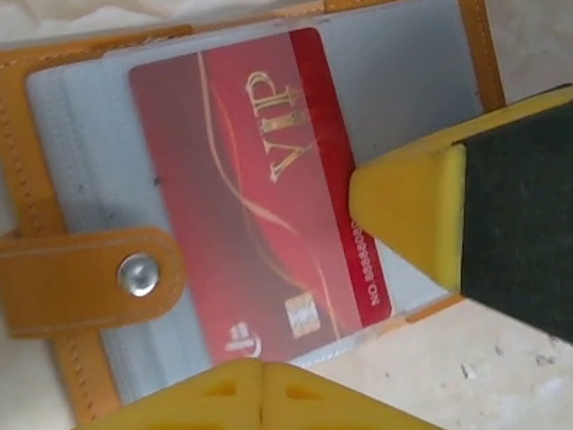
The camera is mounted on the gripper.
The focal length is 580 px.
With x increasing to the right across the image, is the x-coordinate of the red card at (x=245, y=136) less than that of the shiny round metal snap? no
Which of the red card at (x=245, y=136) or the shiny round metal snap leaves more empty space between itself and the bottom of the image? the red card
After mirroring the image horizontally, which of the two has the smaller x coordinate, the shiny round metal snap or the red card at (x=245, y=136)? the red card
On a crowded shelf, which would be easier to squeeze into a gap, the red card at (x=245, y=136) or the shiny round metal snap? the shiny round metal snap
Photographed from the same distance, which would take up more pixels in the image, the shiny round metal snap or the red card at (x=245, y=136)? the red card
